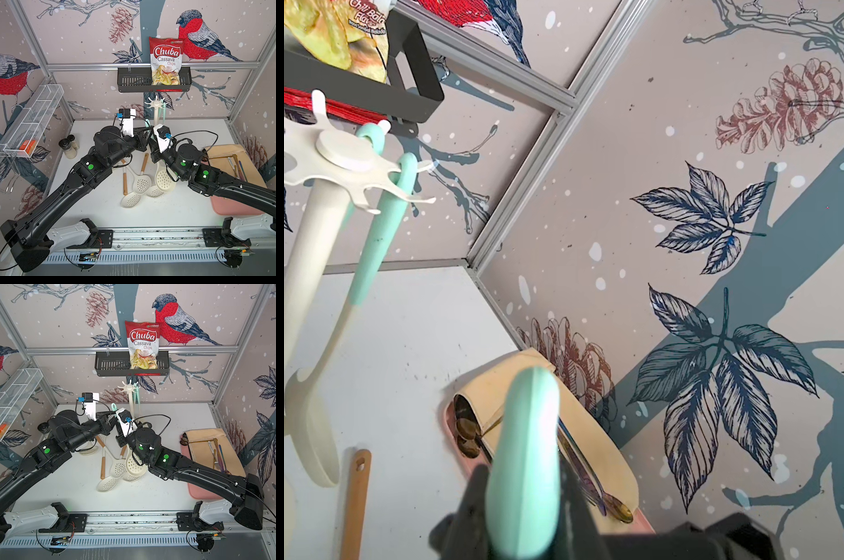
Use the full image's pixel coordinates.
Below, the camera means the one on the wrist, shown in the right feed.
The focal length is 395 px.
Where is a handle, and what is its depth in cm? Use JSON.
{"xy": [523, 446], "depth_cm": 6.9}
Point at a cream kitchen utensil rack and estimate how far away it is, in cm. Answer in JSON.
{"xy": [341, 151], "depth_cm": 18.7}
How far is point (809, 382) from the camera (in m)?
0.585
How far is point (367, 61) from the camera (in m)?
0.382
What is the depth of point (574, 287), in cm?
83.6
